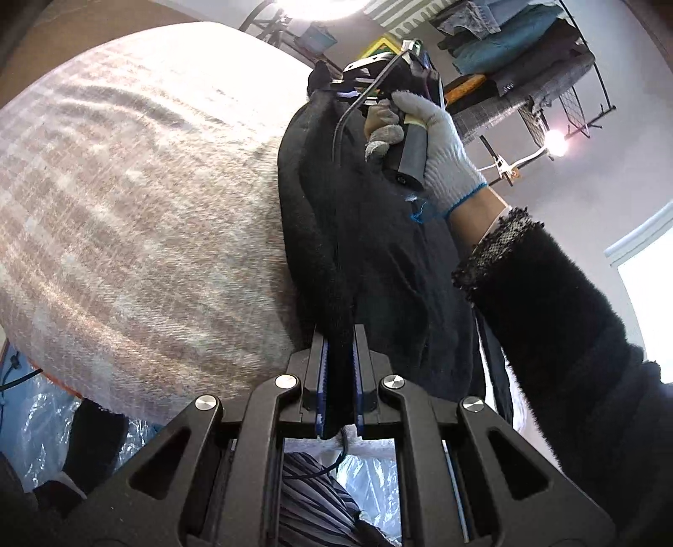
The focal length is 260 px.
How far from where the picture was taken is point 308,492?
232 mm

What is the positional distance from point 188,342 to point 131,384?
0.138 ft

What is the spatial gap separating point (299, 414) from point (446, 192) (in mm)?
223

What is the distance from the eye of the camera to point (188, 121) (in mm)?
181

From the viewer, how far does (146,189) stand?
13.4cm

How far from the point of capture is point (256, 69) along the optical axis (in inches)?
12.18

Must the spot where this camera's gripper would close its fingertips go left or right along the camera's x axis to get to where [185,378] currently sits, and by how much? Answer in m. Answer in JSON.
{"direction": "left", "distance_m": 0.078}

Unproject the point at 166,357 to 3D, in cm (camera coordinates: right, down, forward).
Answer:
(-8.8, 4.5, 10.8)

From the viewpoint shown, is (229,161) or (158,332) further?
(229,161)

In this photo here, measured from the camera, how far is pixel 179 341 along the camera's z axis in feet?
0.380

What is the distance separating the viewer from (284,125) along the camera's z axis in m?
0.273

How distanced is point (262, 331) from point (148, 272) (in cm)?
7.8

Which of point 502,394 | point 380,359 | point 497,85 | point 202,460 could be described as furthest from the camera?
point 497,85

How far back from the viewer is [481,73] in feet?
2.157

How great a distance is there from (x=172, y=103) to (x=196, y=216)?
145 millimetres

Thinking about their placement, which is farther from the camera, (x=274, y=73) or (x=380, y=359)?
(x=274, y=73)

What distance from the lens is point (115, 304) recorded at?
99 millimetres

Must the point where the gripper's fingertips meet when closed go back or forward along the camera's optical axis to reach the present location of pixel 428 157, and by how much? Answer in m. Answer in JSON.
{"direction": "forward", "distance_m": 0.092}

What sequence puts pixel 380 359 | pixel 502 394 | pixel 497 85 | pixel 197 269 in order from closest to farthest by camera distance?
pixel 380 359, pixel 197 269, pixel 502 394, pixel 497 85

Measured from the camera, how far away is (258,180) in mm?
205

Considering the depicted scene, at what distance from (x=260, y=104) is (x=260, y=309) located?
0.261 metres

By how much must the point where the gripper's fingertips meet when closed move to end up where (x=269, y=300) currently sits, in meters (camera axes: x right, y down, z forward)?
(-0.044, -0.015, 0.034)

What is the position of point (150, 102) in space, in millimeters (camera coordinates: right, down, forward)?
(-177, -159, 158)

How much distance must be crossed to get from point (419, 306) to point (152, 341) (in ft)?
0.776

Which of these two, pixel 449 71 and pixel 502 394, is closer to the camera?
pixel 502 394

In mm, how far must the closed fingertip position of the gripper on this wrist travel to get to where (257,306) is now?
57

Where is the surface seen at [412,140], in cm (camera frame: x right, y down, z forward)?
(7.3, -12.5, 22.0)
